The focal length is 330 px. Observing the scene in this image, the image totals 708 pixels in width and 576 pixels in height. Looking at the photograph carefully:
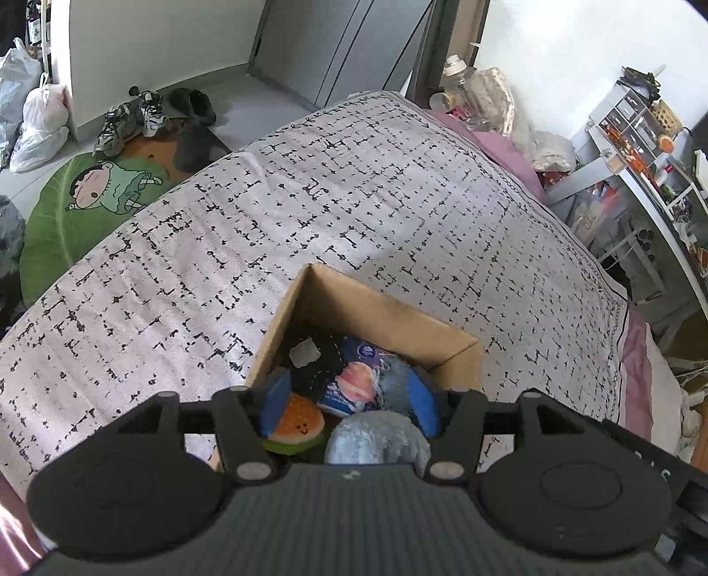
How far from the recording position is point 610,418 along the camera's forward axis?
40.9cm

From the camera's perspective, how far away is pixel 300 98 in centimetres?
132.1

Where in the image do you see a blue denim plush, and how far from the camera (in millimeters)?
(394, 377), 270 millimeters

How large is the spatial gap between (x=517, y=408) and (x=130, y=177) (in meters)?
1.121

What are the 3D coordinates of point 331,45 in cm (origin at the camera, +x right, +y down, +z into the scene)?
(-7.9, -103.9, 108.2)

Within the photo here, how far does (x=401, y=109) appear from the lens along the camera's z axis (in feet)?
1.975

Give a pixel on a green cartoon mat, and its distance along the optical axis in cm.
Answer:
(89, 195), 73.7 cm

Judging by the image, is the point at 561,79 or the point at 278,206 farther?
the point at 561,79

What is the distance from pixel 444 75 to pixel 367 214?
23.25 inches

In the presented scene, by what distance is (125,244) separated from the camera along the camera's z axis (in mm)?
269

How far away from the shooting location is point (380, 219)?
0.421 meters

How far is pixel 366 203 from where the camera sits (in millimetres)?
427

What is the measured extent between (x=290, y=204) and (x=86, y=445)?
1.174 ft

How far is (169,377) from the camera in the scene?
246 millimetres

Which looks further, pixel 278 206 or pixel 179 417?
pixel 278 206

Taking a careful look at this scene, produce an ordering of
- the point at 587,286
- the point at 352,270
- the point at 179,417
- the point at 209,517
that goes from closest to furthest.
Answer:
the point at 209,517 < the point at 179,417 < the point at 352,270 < the point at 587,286

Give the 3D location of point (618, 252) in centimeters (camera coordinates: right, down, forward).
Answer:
(108.5, -17.3, 99.4)

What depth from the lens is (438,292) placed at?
39.1 centimetres

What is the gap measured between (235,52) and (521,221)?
145.1cm
